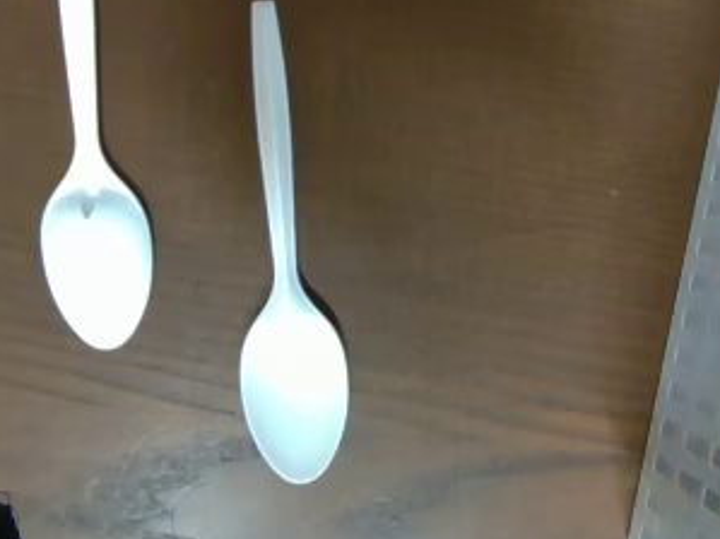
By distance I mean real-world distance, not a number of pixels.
The direct distance between point x=468, y=537 and point x=523, y=323 works out to 8.3 centimeters.
From where the picture was taken, point x=191, y=114 is about 27.8 centimeters away.
distance from point x=535, y=10 to point x=97, y=104 is roughly 16.1 centimeters
